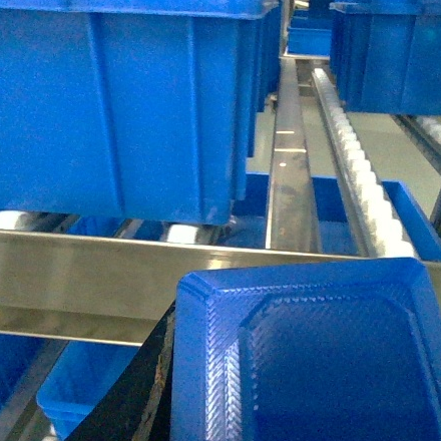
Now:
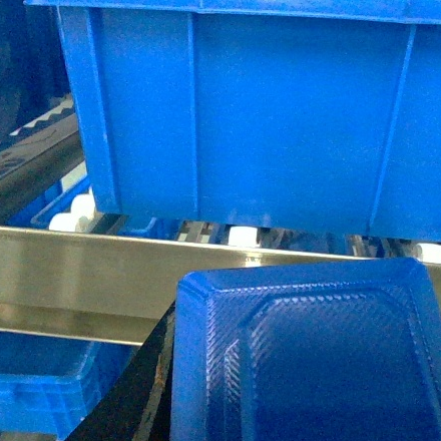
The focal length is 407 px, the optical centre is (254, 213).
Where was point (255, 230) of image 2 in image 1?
[12, 214]
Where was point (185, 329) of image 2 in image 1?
on the gripper
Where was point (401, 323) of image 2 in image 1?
on the gripper
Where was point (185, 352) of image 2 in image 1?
on the gripper
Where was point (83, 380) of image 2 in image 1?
out of view
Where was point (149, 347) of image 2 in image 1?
on the gripper
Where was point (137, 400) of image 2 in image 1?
on the gripper
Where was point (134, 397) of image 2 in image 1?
on the gripper
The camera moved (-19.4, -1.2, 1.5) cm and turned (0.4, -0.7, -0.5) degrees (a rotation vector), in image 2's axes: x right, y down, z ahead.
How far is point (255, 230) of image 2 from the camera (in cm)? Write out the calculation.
Match in image 1: (12, 214)
Lens distortion: small
Corrected for the turn = (12, 214) rotated by (-0.4, 0.7, 0.5) degrees = (19, 215)
Shift in x = 19 - 255 = -236 px
Pixels from centre = 19 - 254 = -235 px
Depth = (focal length * move right - pixels from centre * move ahead) / shift = (407 * (-19.4) - (-235) * 1.5) / (-236) = (-7895.8 - (-352.5)) / (-236) = -7543.3 / (-236) = 32.0 cm
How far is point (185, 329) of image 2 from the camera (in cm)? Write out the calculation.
Match in image 1: it moves with the camera, so can't triangulate
Depth by eye ~ 6.9 cm
